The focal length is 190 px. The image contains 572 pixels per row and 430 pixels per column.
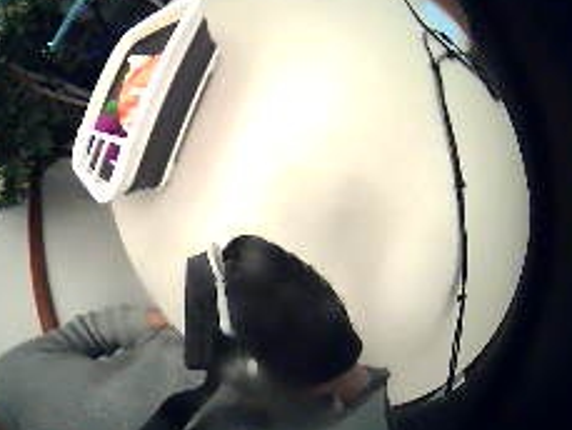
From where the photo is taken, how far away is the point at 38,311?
12.61 inches

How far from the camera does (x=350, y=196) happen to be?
0.24 m

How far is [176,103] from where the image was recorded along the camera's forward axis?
0.23 metres

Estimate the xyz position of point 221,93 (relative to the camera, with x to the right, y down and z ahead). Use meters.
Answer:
(-0.095, -0.210, 0.286)

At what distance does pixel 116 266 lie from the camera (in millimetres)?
907

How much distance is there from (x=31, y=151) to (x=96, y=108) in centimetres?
62.1

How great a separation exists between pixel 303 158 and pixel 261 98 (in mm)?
117

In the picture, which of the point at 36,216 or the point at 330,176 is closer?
the point at 330,176

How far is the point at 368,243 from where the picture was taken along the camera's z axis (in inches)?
9.35

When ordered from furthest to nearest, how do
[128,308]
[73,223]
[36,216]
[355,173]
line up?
[73,223], [36,216], [128,308], [355,173]

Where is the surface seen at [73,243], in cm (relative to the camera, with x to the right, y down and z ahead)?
(-131.3, 21.4, 72.1)

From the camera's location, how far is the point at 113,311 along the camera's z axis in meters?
0.33

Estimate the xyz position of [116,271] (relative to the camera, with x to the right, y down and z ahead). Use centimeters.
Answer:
(-104.0, 39.3, 88.2)

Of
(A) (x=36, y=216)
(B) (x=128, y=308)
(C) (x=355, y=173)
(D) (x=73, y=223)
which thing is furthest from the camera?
(D) (x=73, y=223)

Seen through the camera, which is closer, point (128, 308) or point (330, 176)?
point (330, 176)

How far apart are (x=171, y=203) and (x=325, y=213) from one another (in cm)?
25.2

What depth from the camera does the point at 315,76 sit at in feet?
0.84

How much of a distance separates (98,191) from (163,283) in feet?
0.68

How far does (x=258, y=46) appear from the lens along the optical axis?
0.27 meters

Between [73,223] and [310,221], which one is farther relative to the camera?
[73,223]

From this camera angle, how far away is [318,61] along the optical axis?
0.26 metres

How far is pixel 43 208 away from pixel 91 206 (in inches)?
16.95

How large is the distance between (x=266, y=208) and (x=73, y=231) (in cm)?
146.7
